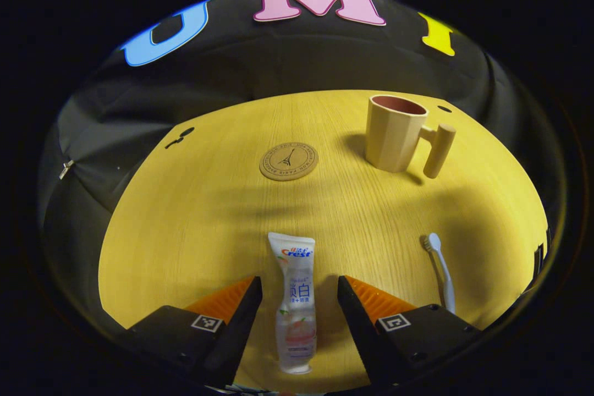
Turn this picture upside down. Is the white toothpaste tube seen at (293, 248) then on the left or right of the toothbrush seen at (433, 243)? right
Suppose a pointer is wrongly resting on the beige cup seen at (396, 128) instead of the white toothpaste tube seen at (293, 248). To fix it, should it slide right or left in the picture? left
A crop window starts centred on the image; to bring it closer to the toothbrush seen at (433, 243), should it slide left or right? right
